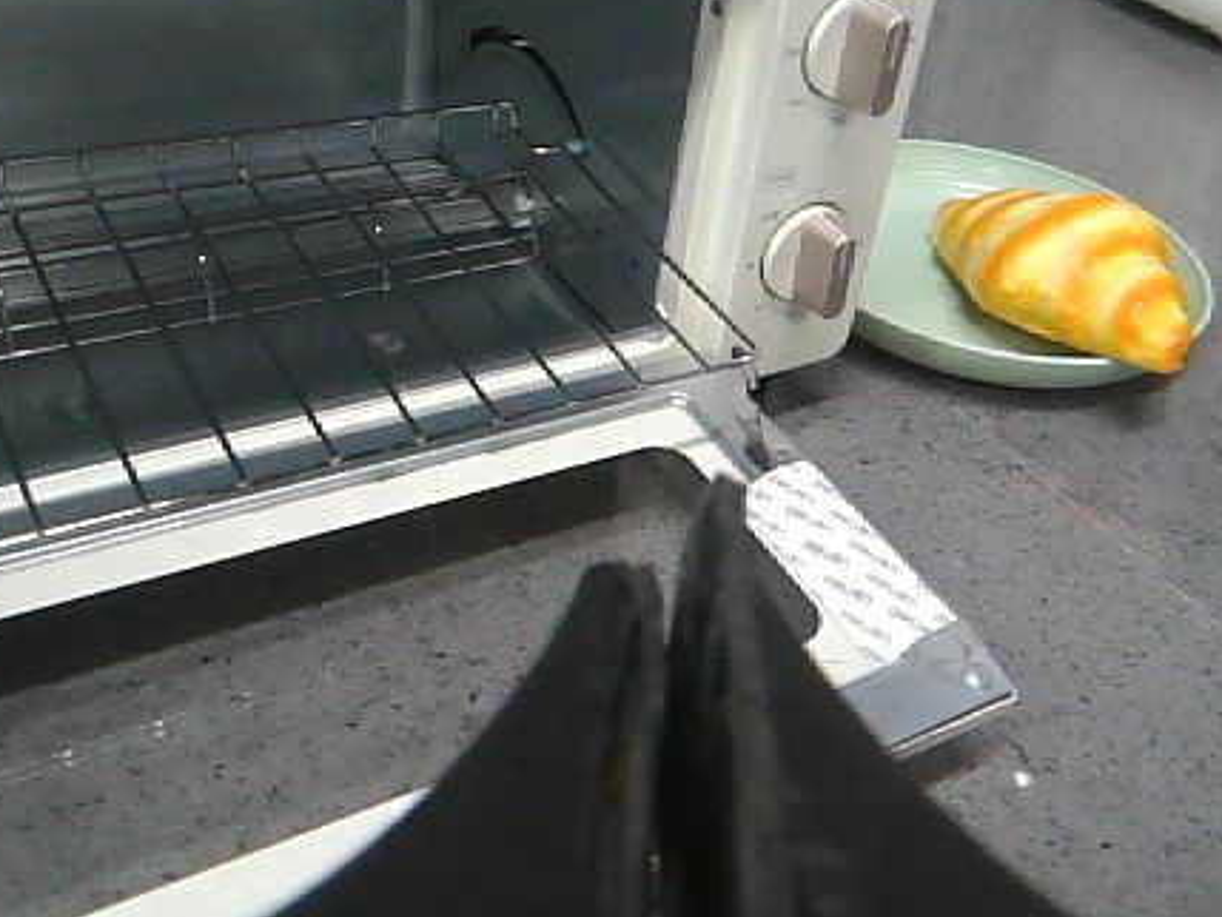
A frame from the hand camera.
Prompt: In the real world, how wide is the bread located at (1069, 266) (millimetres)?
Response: 62 mm

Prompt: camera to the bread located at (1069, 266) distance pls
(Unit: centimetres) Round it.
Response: 54 cm

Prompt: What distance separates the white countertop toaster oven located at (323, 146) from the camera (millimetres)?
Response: 565 mm

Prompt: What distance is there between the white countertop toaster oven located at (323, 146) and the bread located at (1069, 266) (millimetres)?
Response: 300 mm

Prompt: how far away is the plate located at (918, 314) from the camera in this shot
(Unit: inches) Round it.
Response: 23 in

